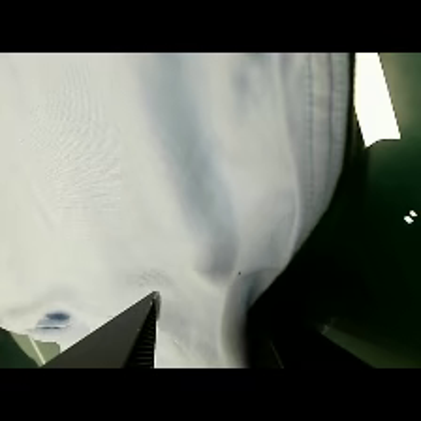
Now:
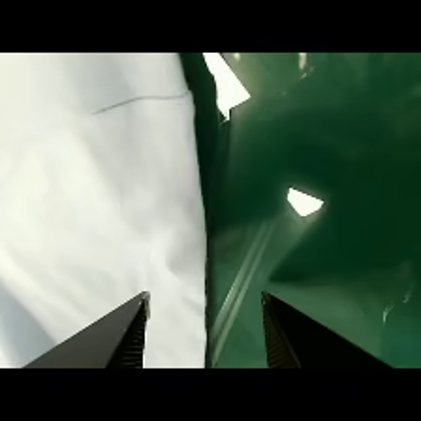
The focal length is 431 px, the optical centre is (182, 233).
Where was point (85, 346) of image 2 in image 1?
on the gripper
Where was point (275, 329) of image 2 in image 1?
on the gripper
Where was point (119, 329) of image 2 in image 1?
on the gripper
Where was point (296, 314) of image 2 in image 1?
on the gripper
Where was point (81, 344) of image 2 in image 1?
on the gripper
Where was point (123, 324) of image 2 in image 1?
on the gripper
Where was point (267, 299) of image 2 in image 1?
on the gripper
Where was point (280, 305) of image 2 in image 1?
on the gripper
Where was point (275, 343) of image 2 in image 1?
on the gripper
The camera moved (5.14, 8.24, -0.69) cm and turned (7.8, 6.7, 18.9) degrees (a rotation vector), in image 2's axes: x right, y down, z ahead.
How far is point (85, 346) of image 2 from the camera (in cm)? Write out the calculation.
Same point in image 1: it moves with the camera, so can't triangulate
Estimated depth: about 11.7 cm
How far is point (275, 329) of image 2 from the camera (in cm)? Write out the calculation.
Same point in image 1: it moves with the camera, so can't triangulate
Estimated depth: about 14.3 cm
